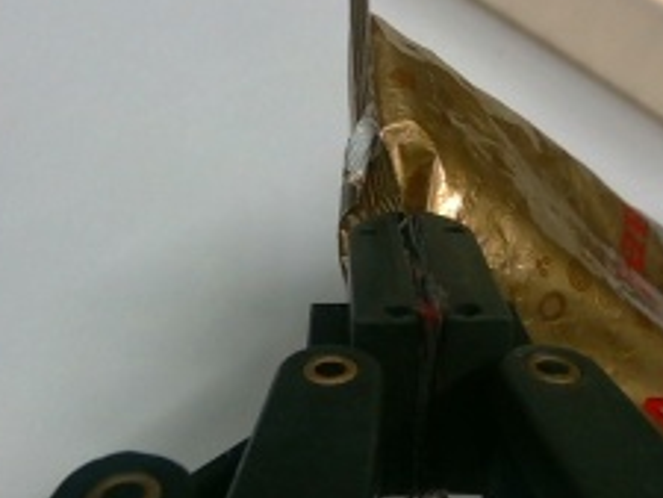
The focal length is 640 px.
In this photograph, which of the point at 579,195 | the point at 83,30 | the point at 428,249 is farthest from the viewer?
the point at 83,30

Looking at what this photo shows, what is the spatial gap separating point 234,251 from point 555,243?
0.392ft

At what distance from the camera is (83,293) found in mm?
204

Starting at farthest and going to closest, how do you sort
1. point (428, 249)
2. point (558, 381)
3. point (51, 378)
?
point (51, 378) > point (428, 249) > point (558, 381)

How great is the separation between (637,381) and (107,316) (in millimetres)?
152

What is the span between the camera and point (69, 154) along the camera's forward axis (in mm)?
240

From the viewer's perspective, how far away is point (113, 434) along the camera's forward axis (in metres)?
0.177

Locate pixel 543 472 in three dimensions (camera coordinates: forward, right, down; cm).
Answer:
(6.2, 2.1, 2.2)

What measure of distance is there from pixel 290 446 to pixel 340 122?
0.213 metres

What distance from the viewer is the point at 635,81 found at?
27.0 centimetres

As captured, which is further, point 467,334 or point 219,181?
point 219,181

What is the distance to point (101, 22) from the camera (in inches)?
11.50

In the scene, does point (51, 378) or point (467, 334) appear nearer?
point (467, 334)

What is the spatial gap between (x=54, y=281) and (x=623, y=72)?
0.241 meters

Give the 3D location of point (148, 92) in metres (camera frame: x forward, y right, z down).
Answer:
(0.265, -0.075, -0.064)

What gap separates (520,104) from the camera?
10.92 inches

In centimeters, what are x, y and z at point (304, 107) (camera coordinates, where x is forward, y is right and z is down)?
(26.6, -1.1, -5.9)

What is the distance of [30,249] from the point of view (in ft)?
0.699

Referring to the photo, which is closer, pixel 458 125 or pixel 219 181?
pixel 458 125

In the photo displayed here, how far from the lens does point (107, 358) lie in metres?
0.191

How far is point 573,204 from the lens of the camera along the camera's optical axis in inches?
5.27

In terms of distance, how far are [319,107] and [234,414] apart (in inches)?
5.39

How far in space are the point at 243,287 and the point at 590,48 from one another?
0.187 metres
